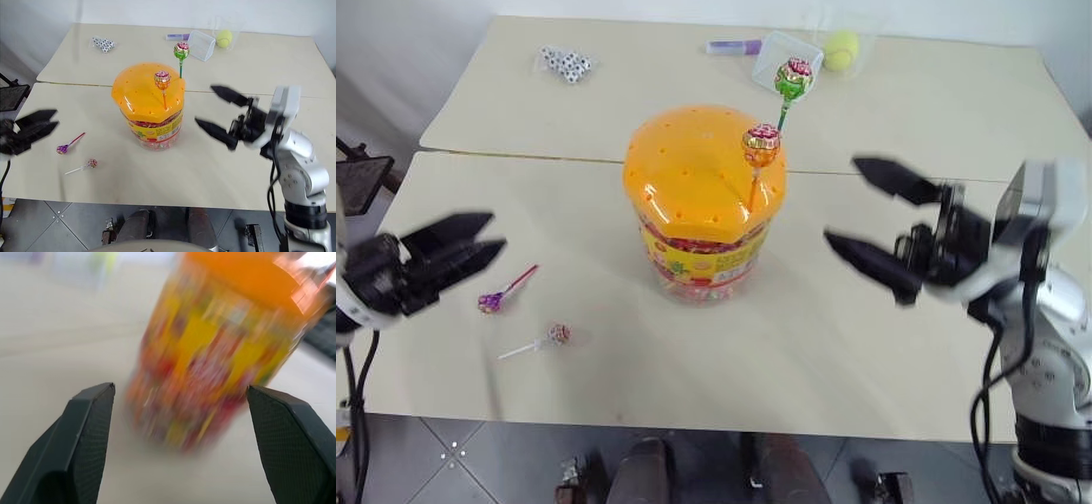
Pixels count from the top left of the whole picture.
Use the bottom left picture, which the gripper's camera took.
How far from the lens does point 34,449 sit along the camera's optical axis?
63mm

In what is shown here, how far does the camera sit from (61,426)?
0.067 metres

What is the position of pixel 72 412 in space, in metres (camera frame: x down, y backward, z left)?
(0.009, -0.072, 0.026)

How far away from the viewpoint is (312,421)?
7.1cm

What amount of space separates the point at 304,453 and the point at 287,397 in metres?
0.024

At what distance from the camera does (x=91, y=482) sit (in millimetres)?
72

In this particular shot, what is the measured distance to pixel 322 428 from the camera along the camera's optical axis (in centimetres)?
6.9

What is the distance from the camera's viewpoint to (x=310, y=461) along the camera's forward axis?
6.4 cm

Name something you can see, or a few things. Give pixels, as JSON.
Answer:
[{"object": "jar", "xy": [217, 342]}]

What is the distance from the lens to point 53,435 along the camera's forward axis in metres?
0.065

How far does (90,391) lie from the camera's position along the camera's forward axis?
8.9 centimetres

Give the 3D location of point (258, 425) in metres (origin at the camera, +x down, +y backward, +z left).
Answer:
(0.017, -0.097, -0.033)

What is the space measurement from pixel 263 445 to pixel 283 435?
0.016 meters
